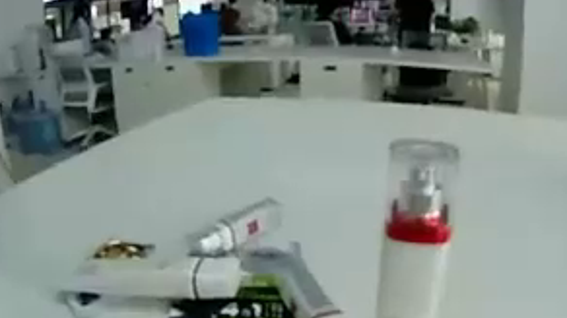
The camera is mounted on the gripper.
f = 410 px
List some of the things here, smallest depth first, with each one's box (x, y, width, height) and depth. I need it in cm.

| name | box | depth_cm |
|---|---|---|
| blue bin | [181, 12, 38, 44] | 286.4 |
| blue bin | [6, 103, 58, 52] | 307.5 |
| white office chair | [50, 41, 63, 106] | 313.7 |
| computer monitor | [303, 21, 37, 26] | 364.0 |

